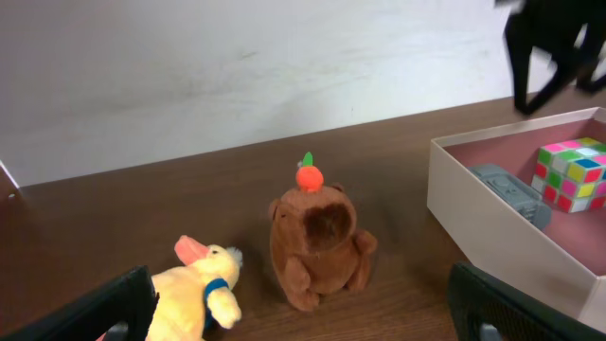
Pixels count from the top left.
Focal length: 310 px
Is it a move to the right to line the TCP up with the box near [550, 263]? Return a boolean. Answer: true
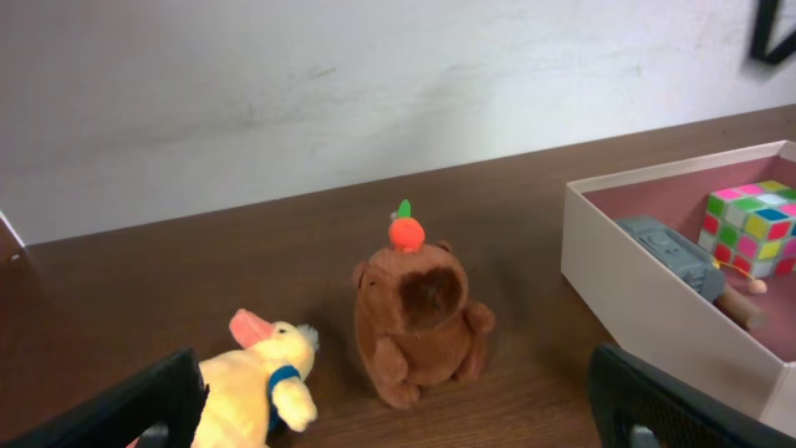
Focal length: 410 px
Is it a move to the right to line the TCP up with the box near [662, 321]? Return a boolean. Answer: true
